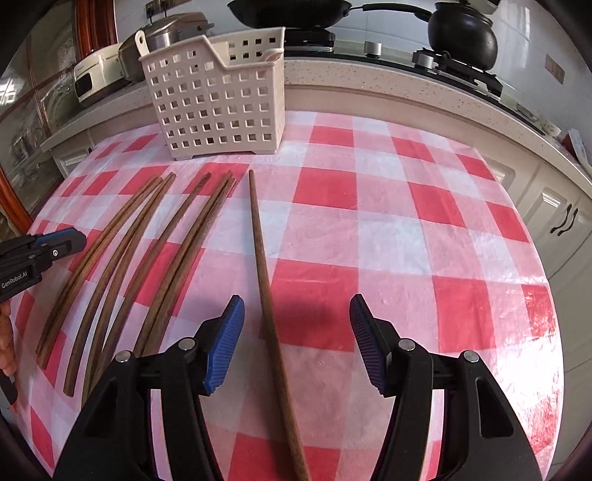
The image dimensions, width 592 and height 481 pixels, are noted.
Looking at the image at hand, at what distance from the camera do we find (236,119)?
209 millimetres

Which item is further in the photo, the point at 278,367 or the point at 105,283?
the point at 105,283

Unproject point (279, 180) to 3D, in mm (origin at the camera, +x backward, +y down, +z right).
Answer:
(-214, -62, -17)

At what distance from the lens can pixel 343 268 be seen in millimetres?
152

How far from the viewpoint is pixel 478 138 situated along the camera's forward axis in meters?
0.28

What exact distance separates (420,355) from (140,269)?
191 millimetres

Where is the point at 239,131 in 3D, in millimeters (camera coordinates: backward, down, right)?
(-221, -123, -63)

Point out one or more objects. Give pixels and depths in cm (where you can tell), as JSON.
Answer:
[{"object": "others", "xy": [147, 259], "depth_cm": 15.1}, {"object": "black pot", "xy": [462, 29]}]

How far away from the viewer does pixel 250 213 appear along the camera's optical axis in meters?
0.19

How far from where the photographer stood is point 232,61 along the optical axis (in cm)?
20.8

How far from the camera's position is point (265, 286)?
14.3 cm

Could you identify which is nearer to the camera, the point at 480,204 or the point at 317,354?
the point at 317,354

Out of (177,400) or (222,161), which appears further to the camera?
(222,161)

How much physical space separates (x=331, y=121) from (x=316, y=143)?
8.4 cm

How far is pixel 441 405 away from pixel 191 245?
0.20 meters

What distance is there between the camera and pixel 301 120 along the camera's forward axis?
308 mm

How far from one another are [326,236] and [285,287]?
51mm

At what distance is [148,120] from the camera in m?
0.36
